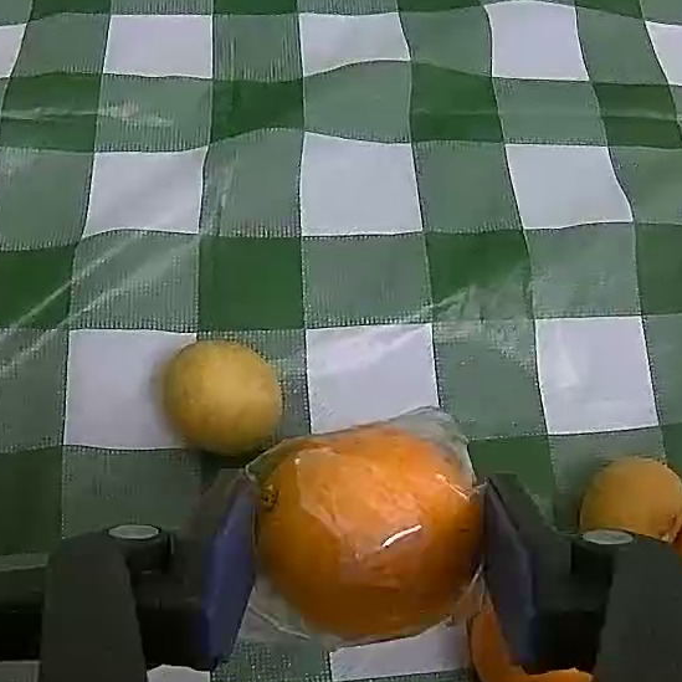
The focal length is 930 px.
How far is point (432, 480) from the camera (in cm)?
13.9
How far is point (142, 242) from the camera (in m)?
0.238
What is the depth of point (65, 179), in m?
0.244
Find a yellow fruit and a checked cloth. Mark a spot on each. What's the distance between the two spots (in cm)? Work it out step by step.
Yellow fruit: at (221, 398), depth ≈ 20.5 cm
Checked cloth: at (524, 61), depth ≈ 28.9 cm
Gap in the image plane ≈ 12.6 cm
Depth gap = 28.9 - 20.5 = 8.4 cm
Total distance = √(gap in the image plane² + depth gap²) = √(12.6² + 8.4²) = 15.1 cm
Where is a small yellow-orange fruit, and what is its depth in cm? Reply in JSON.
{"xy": [631, 498], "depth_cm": 20.9}
